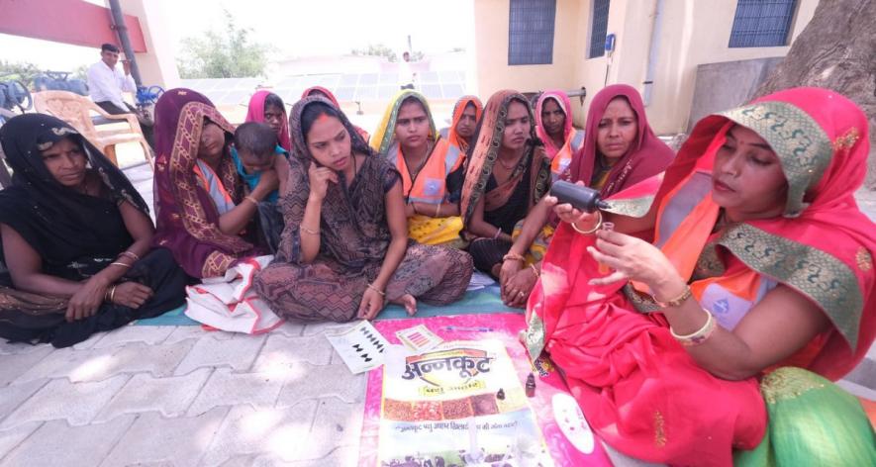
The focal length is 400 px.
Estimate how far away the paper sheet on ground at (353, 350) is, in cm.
200.8
